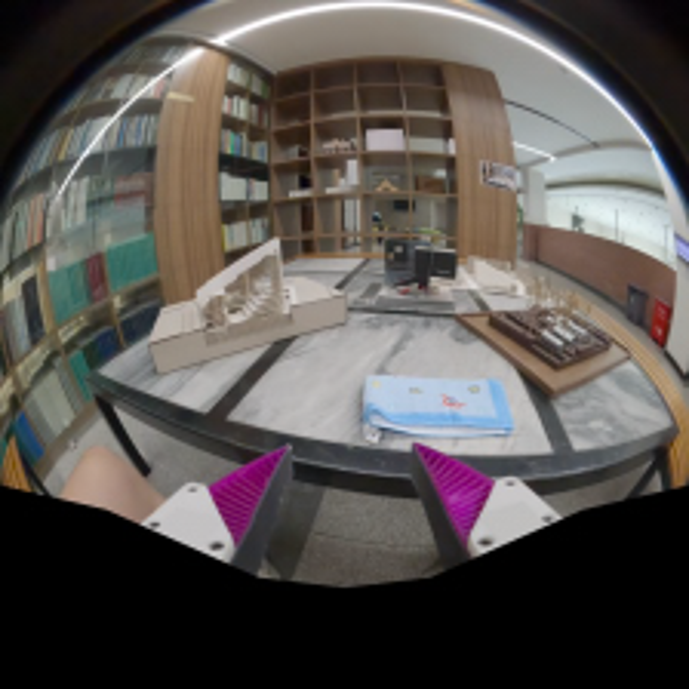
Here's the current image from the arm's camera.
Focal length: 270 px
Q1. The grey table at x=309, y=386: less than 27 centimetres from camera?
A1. nope

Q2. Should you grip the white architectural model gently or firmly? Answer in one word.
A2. Gently

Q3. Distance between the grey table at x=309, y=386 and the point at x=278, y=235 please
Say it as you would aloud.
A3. three hundred thirteen centimetres

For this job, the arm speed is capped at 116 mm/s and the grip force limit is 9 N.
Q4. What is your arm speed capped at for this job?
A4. 116 mm/s

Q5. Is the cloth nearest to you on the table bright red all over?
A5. No, it's mostly light blue.

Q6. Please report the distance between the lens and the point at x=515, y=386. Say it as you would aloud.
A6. forty-six centimetres

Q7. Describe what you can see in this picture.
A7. A gripper with magenta-lined fingers faces a grey marble-look table holding a folded light blue cloth and architectural models, with tall bookshelves behind it.

